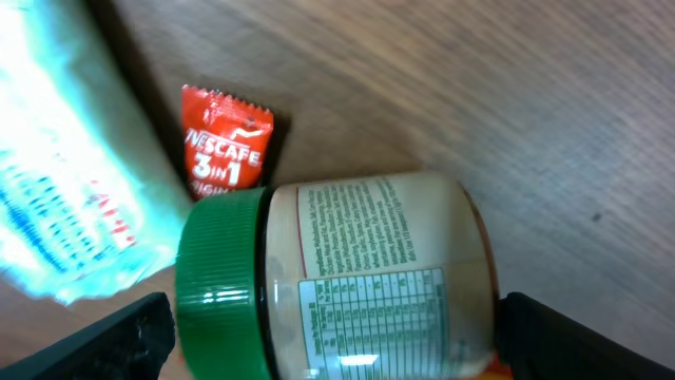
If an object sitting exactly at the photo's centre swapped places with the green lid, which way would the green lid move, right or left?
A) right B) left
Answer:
A)
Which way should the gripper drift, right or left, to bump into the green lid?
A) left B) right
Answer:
A)
